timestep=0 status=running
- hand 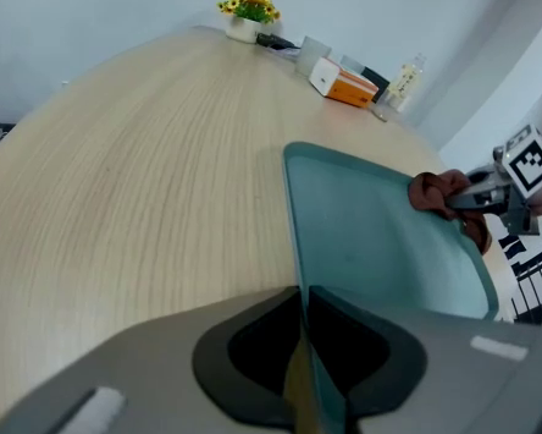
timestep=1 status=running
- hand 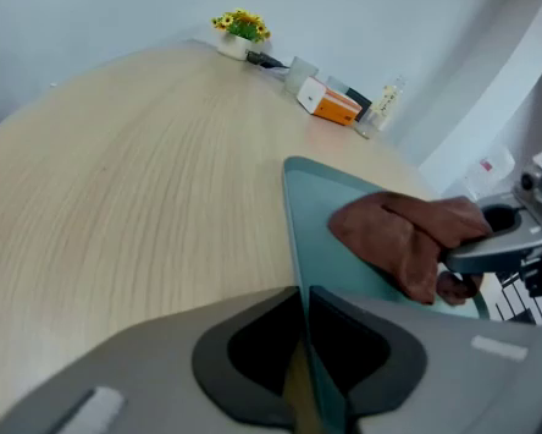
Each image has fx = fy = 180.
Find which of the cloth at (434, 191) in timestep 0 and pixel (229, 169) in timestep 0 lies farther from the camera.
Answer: Of the cloth at (434, 191) in timestep 0 and pixel (229, 169) in timestep 0, the one with the larger depth is the cloth at (434, 191) in timestep 0.
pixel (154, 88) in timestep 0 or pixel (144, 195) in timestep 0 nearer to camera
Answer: Depth-wise, of pixel (154, 88) in timestep 0 and pixel (144, 195) in timestep 0, the nearer is pixel (144, 195) in timestep 0.
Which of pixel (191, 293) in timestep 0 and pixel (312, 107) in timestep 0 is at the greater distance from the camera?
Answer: Between pixel (191, 293) in timestep 0 and pixel (312, 107) in timestep 0, the more distant from the lens is pixel (312, 107) in timestep 0.
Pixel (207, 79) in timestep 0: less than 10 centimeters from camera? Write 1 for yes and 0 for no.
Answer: 0
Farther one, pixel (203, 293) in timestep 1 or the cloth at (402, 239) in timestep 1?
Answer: Between pixel (203, 293) in timestep 1 and the cloth at (402, 239) in timestep 1, the greater distance from the camera belongs to the cloth at (402, 239) in timestep 1.
